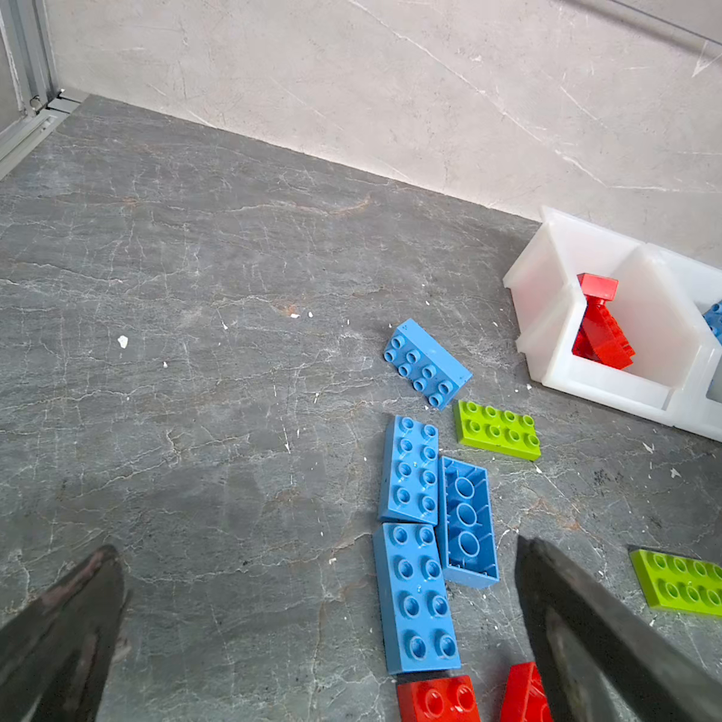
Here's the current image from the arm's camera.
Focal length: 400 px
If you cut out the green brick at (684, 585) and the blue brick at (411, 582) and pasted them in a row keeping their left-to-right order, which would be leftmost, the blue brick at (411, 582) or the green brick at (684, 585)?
the blue brick

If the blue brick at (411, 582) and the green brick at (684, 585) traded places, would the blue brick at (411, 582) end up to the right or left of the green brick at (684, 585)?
right

